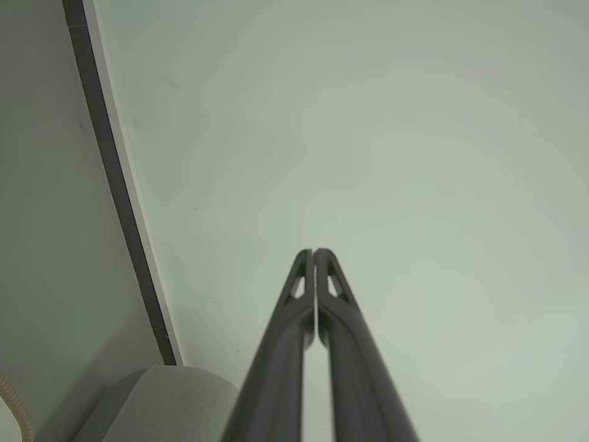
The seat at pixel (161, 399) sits 0.641 m from the camera.
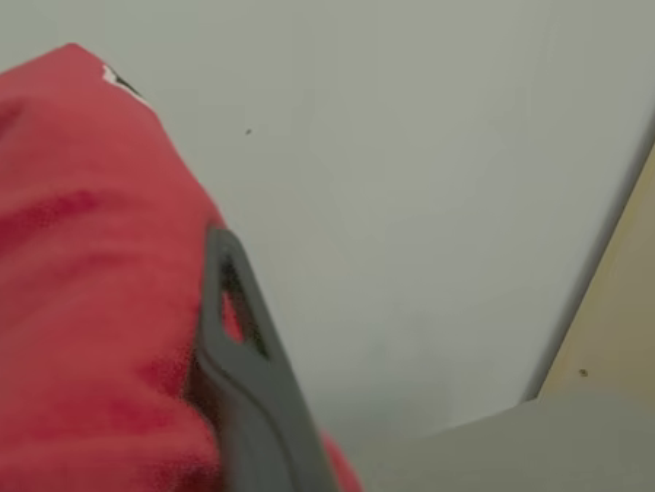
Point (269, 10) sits 0.526 m from the camera.
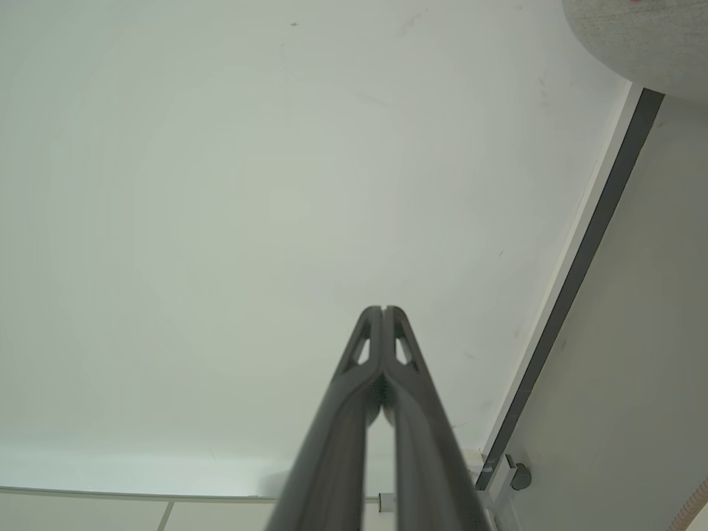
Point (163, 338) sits 0.800 m from the camera.
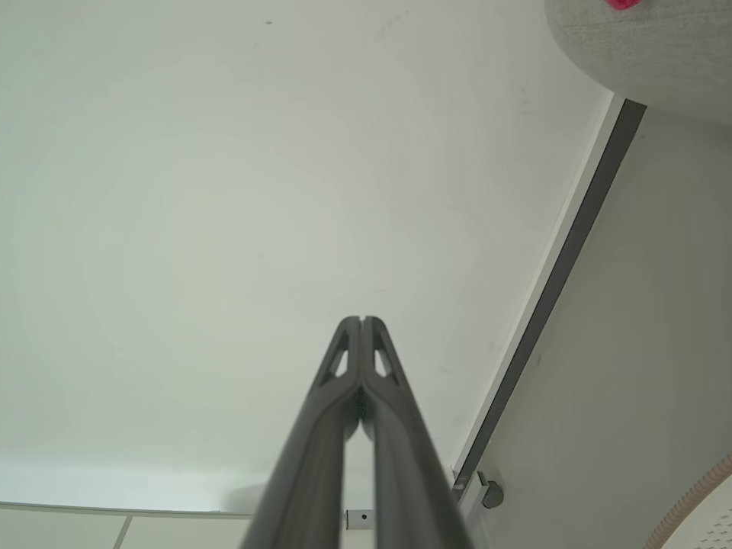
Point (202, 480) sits 0.989 m from the camera.
